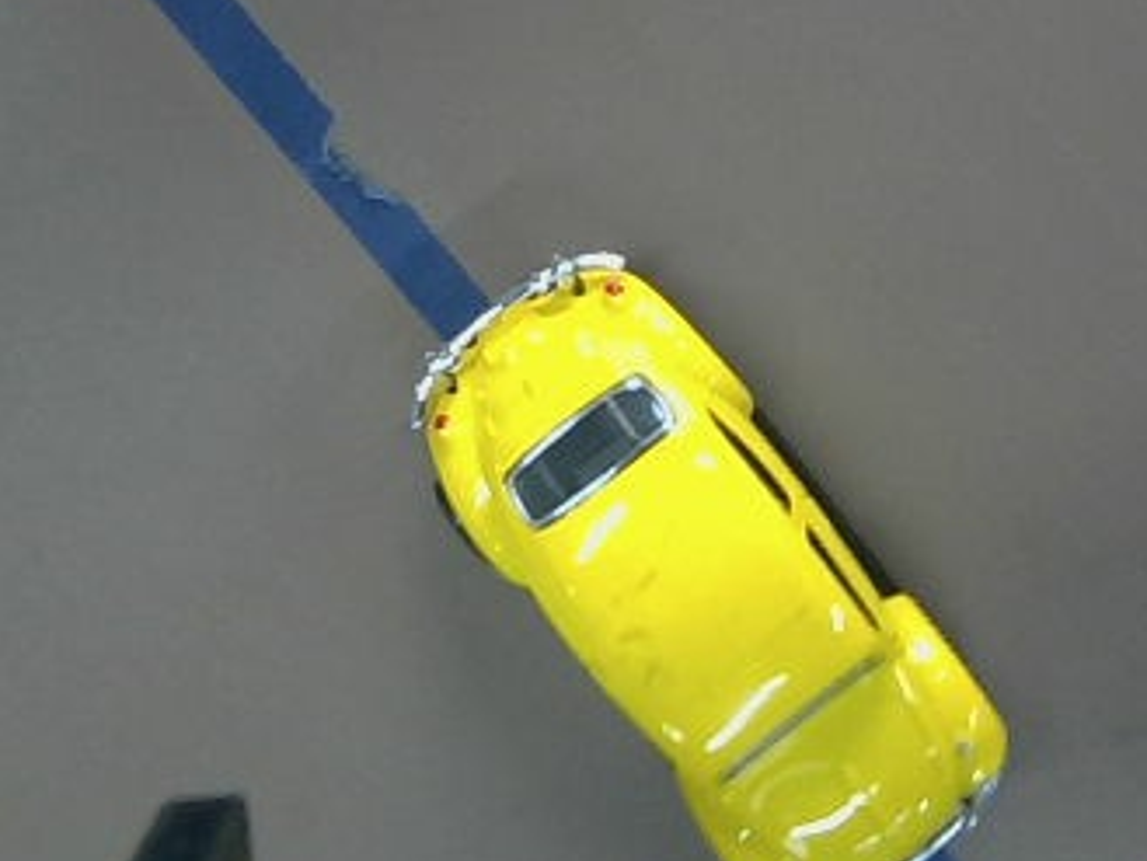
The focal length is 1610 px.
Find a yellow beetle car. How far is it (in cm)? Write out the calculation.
Position in the image: (611, 468)
Endpoints: (594, 674), (818, 496)
Size in the image = sqrt((818 - 594)^2 + (674 - 496)^2) = 286 px
Physical size ≈ 4.4 cm
Distance from the camera = focal length * physical size / size in the image = 1610 * 4.4 / 286 = 24.8 cm
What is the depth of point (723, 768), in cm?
23.7
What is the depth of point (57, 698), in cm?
26.2
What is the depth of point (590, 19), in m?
0.26
